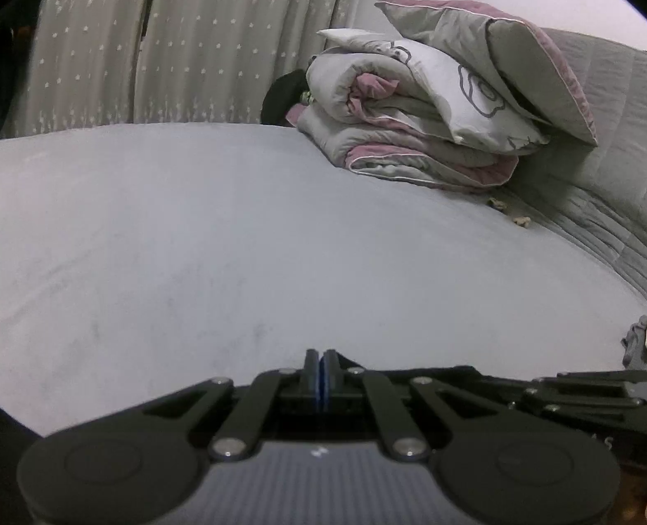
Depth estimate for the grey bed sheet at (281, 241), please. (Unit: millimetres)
The depth is 269 millimetres.
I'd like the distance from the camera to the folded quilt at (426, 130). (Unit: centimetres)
Approximately 59.8 centimetres.
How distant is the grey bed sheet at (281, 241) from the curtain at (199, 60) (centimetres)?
Best guess: 190.0 centimetres.
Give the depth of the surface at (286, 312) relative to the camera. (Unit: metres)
0.189 metres from the camera.
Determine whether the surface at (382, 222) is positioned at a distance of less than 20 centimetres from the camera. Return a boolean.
false
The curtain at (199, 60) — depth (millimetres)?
The depth is 1499 millimetres.
